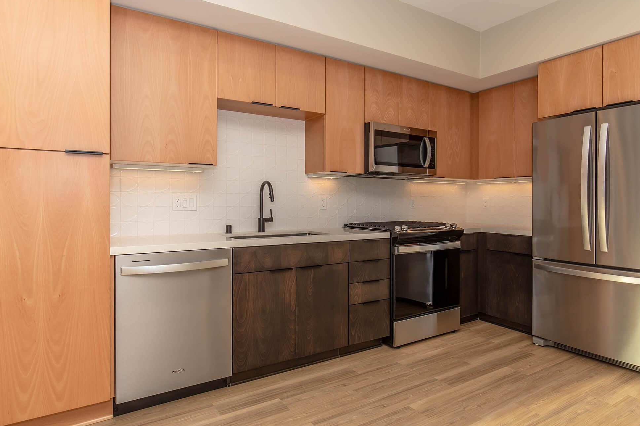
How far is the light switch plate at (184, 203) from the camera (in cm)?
278.9
